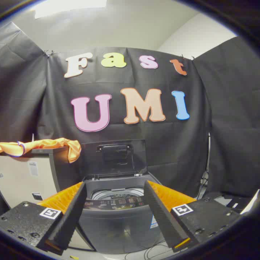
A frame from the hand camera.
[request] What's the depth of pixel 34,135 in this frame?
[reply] Roughly 0.691 metres
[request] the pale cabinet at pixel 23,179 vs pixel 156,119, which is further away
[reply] Pixel 156,119
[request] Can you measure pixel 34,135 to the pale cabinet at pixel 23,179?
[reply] Roughly 0.597 metres
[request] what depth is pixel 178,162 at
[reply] Roughly 0.915 metres
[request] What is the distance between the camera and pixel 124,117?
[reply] Roughly 0.844 metres
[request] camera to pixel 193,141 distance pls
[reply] Roughly 0.954 metres
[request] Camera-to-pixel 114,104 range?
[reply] Roughly 0.837 metres
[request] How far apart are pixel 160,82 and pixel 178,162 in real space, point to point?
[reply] Roughly 0.803 metres
